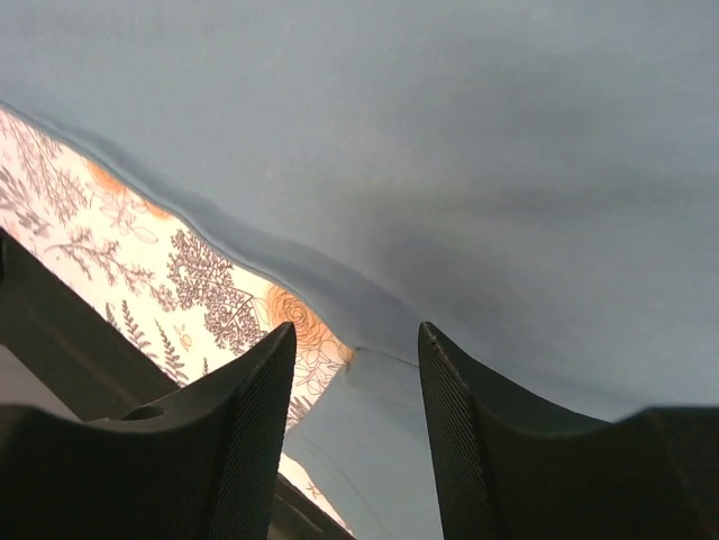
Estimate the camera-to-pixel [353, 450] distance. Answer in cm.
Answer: ~23.4 cm
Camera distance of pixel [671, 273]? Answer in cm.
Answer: ~14.6 cm
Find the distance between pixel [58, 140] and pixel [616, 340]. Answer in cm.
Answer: ~31.7 cm
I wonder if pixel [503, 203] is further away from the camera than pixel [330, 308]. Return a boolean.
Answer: false
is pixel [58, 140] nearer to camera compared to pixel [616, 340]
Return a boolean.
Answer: false
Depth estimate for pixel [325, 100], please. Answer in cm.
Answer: ~18.2 cm
